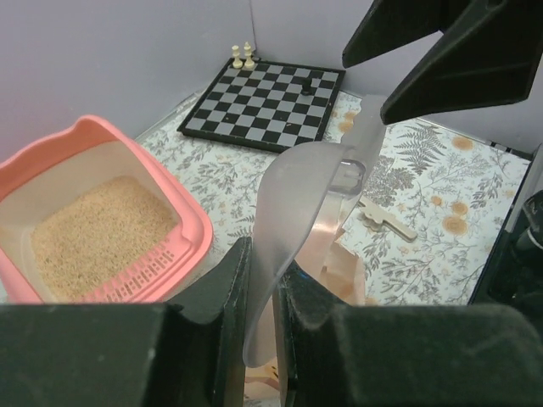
(1) What distance is the surface at (438,236) from the camera at?
Solution: Relative to the camera, the surface at (438,236) sits at a depth of 55.9 cm.
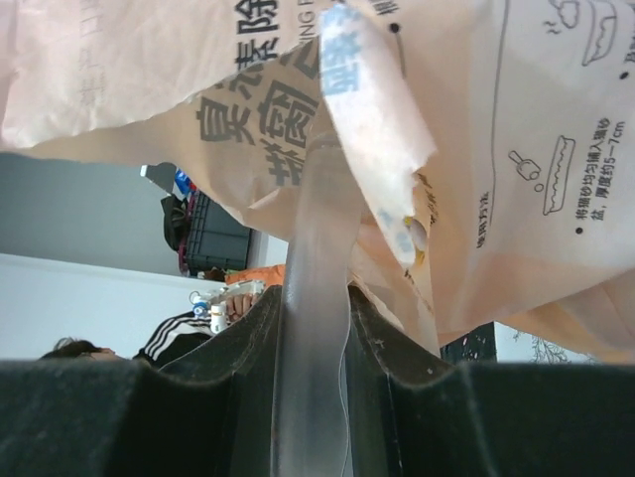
(2) What distance is the surface at (248,418) from the camera at?
Solution: Relative to the camera, the surface at (248,418) sits at a depth of 6.9 cm.
